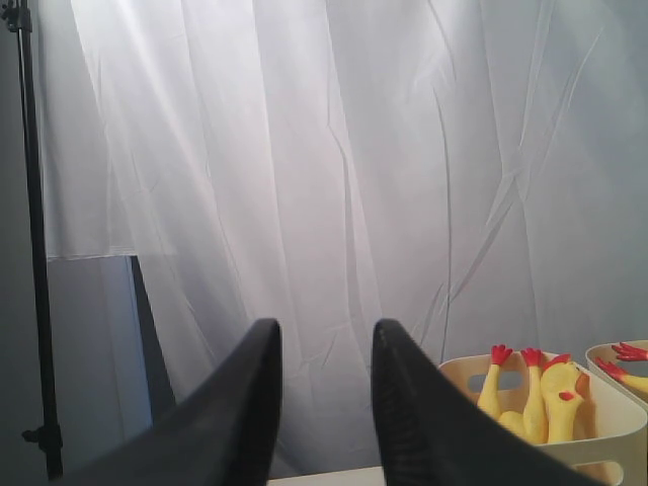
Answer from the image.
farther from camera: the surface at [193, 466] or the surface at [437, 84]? the surface at [437, 84]
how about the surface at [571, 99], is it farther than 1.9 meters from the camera no
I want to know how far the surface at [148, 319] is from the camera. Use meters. 1.020 meters
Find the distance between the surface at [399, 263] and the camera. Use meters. 0.830 meters
